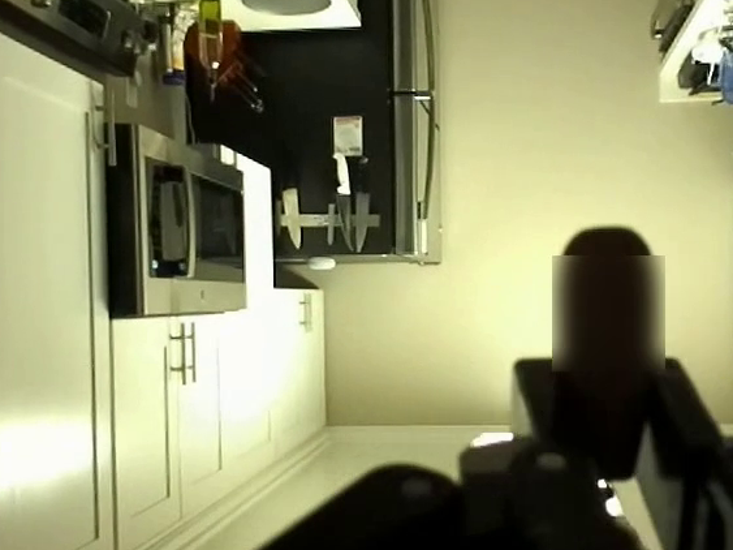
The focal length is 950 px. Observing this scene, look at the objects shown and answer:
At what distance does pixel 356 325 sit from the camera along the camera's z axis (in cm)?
391.9

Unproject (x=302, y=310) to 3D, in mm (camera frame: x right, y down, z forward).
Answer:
(-236, 138, 3618)

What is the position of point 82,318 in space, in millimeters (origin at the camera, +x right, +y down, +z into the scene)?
(-531, 85, 1840)

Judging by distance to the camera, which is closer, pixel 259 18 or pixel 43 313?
pixel 43 313

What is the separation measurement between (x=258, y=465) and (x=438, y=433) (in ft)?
3.31

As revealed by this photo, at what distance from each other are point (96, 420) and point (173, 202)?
20.96 inches

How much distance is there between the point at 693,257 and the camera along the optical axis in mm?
3773

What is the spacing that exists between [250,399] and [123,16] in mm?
1148

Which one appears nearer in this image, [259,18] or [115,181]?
[115,181]

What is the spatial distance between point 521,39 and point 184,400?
7.387 feet

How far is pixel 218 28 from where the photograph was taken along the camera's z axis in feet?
9.59

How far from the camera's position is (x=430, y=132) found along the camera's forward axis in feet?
11.08

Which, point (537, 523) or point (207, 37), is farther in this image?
point (207, 37)

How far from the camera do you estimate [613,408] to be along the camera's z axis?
5.96 inches

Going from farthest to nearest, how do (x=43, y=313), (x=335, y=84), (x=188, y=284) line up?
(x=335, y=84)
(x=188, y=284)
(x=43, y=313)

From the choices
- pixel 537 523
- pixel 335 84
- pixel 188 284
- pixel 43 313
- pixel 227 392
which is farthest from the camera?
pixel 335 84

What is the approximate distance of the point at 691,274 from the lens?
12.369 ft

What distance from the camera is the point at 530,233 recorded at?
385.6cm

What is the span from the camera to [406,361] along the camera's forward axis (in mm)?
3890

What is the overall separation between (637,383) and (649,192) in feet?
12.57

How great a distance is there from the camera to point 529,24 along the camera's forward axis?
3.90 meters

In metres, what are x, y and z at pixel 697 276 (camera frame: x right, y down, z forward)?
(1.331, 0.008, 3.767)

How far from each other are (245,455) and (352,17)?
1.40 metres
